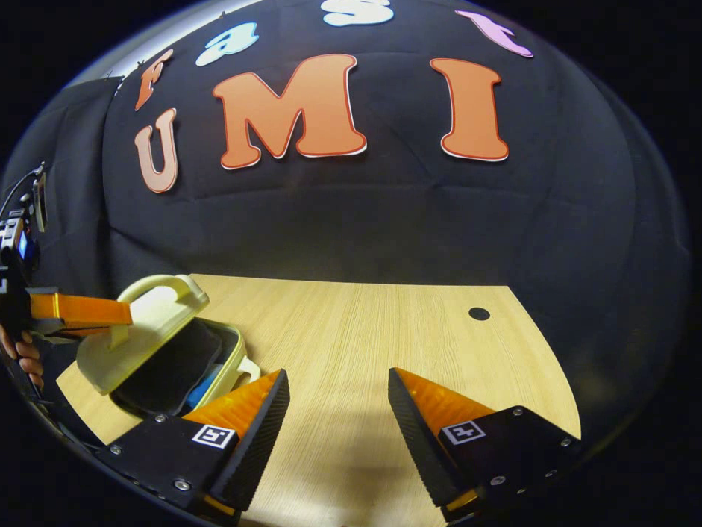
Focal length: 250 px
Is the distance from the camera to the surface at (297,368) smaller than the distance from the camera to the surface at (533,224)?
Yes
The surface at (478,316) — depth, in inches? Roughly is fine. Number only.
19
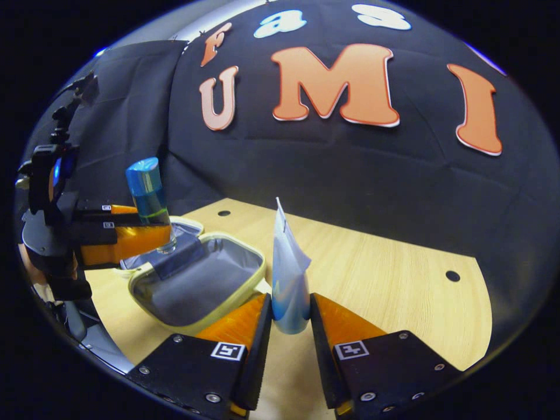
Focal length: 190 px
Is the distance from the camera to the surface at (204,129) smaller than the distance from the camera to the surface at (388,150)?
No
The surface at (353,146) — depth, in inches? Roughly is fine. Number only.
17
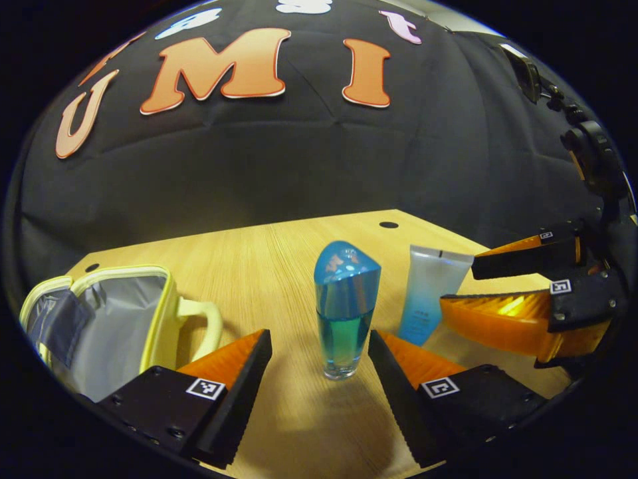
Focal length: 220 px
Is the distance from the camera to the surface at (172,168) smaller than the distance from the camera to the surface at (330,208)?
Yes
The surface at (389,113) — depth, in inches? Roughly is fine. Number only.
21
